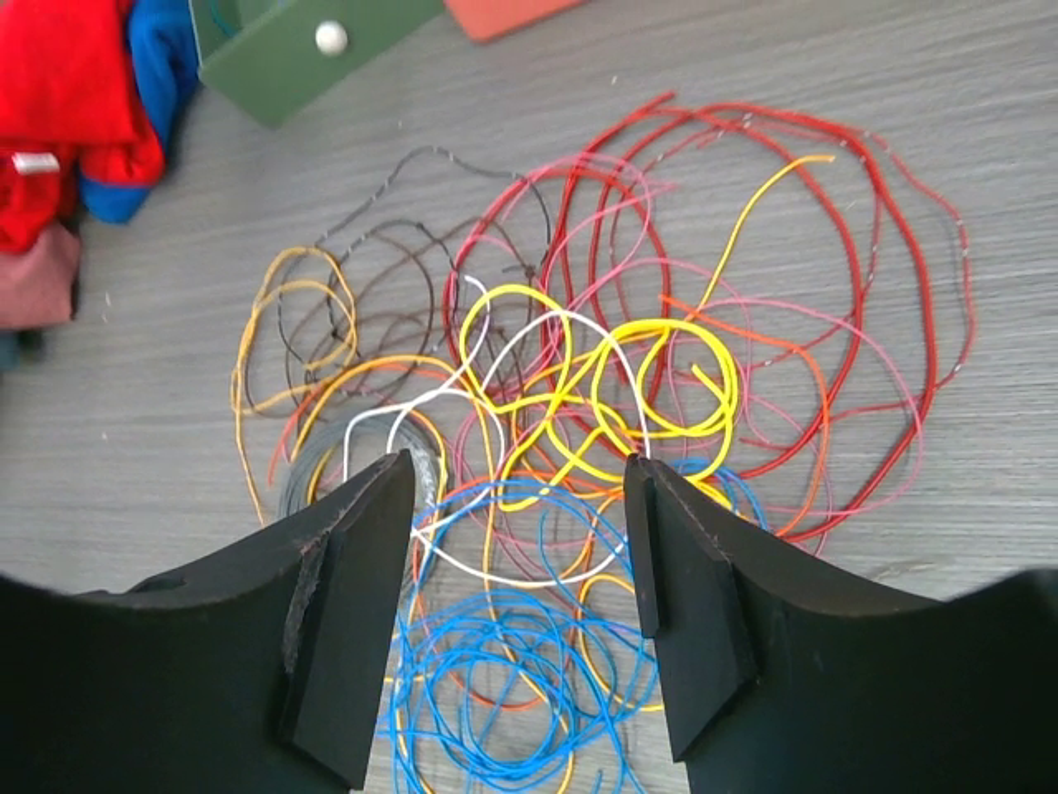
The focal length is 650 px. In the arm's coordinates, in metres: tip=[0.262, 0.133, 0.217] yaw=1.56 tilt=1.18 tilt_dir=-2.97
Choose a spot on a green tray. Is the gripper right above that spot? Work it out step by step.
Green tray: at (258, 53)
Spot straight below the gripper: (682, 528)
Offset right in the image: about -0.258 m
Offset up in the image: about 0.322 m
Image right, in the arm's axes = (cos(yaw), sin(yaw)) = (cos(1.56), sin(1.56)) = (0.011, 1.000)
Image up, in the arm's axes = (-sin(yaw), cos(yaw)) = (-1.000, 0.011)
Move = offset right * image right + offset up * image up = -0.258 * (0.011, 1.000) + 0.322 * (-1.000, 0.011) = (-0.325, -0.254) m
Goal = tip + move = (0.262, 0.133) + (-0.325, -0.254) = (-0.063, -0.121) m
Distance to move = sqrt((-0.325)^2 + (-0.254)^2) = 0.412 m
Lined up (within 0.02 m)? 0.412 >= 0.02, so no
